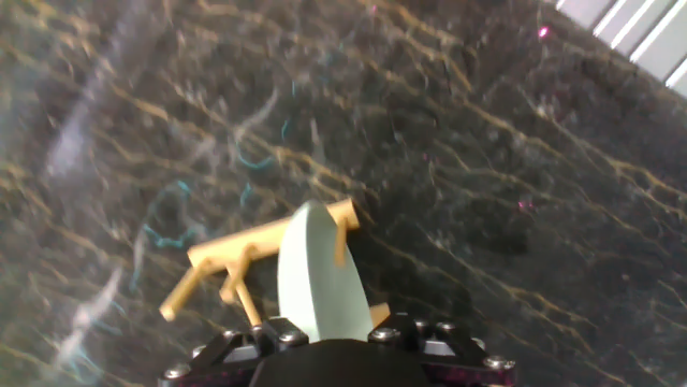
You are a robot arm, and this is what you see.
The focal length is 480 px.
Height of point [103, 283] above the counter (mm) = 0
